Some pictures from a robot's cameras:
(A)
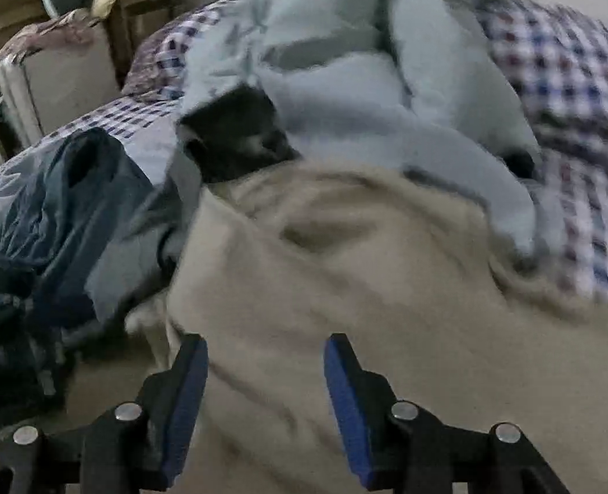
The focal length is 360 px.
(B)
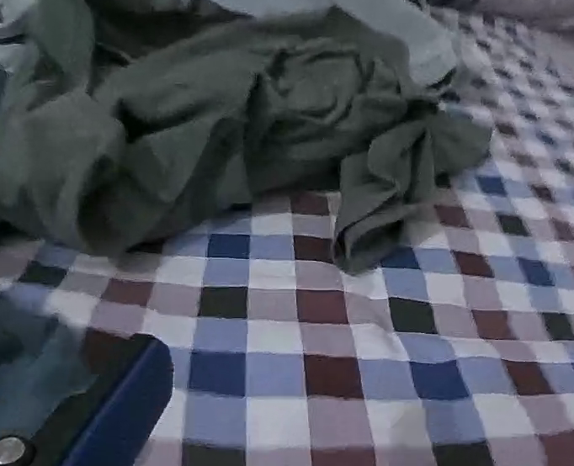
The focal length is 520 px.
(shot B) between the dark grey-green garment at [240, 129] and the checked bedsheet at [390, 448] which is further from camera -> dark grey-green garment
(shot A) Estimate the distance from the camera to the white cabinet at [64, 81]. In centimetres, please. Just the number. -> 94.6
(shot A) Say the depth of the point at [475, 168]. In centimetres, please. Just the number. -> 29.2
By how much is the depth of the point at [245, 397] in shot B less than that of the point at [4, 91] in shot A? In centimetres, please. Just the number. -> 68.2
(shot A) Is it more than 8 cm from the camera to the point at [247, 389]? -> Yes
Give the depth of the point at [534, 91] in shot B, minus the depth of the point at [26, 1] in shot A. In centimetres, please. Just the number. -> -33.6
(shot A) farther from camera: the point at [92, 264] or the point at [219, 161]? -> point at [219, 161]
